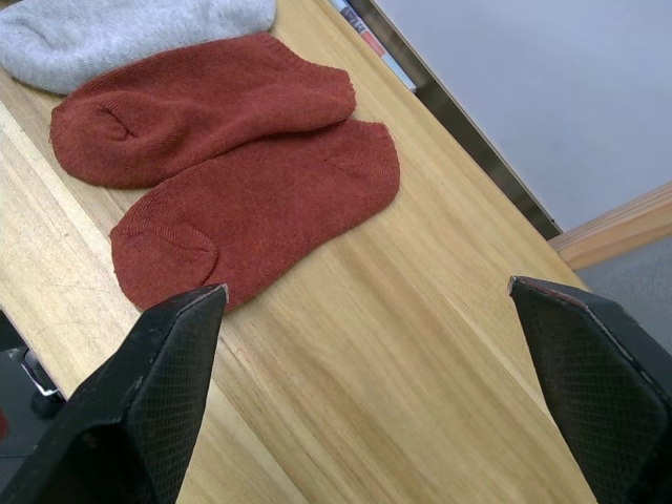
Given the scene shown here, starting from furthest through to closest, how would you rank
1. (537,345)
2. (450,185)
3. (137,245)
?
(450,185)
(137,245)
(537,345)

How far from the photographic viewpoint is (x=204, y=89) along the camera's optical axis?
0.925ft

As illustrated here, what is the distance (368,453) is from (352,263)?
11.3cm

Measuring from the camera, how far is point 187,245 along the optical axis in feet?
0.729

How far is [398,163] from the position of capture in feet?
1.057

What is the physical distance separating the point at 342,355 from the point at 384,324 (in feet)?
0.115

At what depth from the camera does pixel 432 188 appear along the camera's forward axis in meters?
0.322

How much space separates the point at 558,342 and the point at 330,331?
17.6 cm

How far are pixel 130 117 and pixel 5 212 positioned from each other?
8.3 centimetres

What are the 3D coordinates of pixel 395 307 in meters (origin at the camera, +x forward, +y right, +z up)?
(0.269, 0.038, -0.037)

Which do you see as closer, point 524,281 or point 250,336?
point 524,281

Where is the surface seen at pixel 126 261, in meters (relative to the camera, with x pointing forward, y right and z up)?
(0.206, -0.106, -0.006)

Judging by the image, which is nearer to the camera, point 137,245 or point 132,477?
point 132,477

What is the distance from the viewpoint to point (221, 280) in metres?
0.226

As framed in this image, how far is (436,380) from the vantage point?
255 mm

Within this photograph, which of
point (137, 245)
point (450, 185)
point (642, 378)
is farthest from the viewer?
point (450, 185)

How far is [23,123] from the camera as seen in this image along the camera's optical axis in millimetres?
228

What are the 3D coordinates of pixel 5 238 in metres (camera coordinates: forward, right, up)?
(0.197, -0.161, 0.006)

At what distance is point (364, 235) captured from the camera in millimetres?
283

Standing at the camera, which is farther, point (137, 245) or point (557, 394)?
point (137, 245)

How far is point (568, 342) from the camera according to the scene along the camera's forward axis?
7.7cm

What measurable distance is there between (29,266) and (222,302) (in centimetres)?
15.4

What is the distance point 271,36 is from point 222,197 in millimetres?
173
